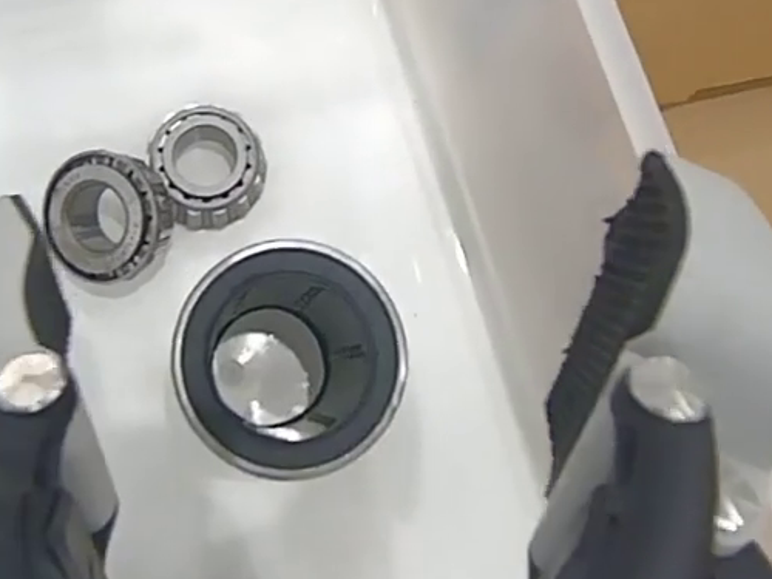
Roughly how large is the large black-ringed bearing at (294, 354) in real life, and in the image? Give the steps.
Actual span ≈ 5.1 cm
Edges: (206, 443), (371, 278)
Span in pixels = sqrt((371 - 206)^2 + (443 - 278)^2) = 233 px
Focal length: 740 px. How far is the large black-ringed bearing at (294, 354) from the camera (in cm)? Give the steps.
Depth = focal length * actual span / span in pixels = 740 * 5.1 / 233 = 16.2 cm
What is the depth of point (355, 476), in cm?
21.9
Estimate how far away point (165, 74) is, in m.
0.24
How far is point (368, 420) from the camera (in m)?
0.16
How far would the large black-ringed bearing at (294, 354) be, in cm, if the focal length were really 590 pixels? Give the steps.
Depth = focal length * actual span / span in pixels = 590 * 5.1 / 233 = 12.9 cm
